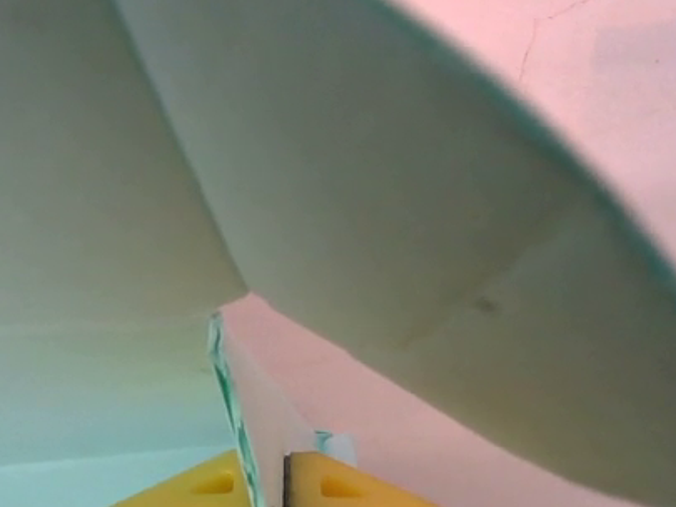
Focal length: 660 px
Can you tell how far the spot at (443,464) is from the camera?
I'd say 18.2 centimetres.
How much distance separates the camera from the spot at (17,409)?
The camera is 12.1 centimetres from the spot at (17,409).
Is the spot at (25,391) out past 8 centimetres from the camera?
Yes.
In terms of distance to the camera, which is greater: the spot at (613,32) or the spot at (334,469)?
The spot at (613,32) sits farther back.
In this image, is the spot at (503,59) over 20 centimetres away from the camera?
Yes.
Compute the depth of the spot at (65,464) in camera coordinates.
Somewhere near 14.6 centimetres.
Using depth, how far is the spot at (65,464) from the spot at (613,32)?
Roughly 28.8 centimetres.
